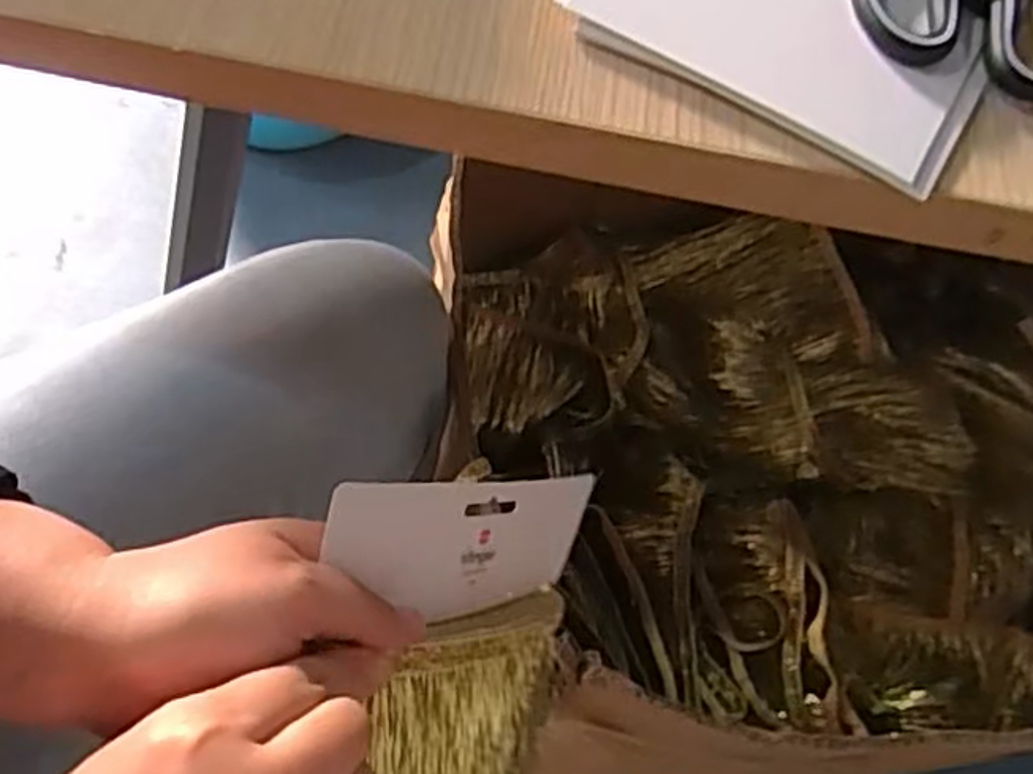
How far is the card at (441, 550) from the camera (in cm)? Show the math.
Opposite edges: (321, 557), (572, 548)
True size ≈ 9.9 cm
Apparent size = sqrt((572 - 321)^2 + (557 - 548)^2) = 251 px
Focal length ≈ 970 px
Depth = focal length * true size / apparent size = 970 * 9.9 / 251 = 38.3 cm
